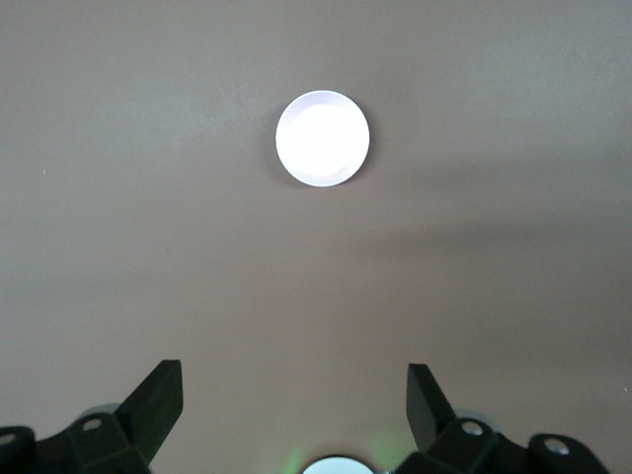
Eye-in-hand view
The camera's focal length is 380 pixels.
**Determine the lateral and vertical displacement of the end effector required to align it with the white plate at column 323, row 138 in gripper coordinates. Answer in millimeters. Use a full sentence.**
The gripper should go 16 mm to the right and 170 mm up.

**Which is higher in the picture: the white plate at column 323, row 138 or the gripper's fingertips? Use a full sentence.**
In the picture, the white plate at column 323, row 138 appears higher than the gripper's fingertips.

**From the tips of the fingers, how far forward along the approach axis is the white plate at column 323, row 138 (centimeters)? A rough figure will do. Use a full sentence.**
Along where the gripper points, the separation between its tips and the white plate at column 323, row 138 is 38 cm.

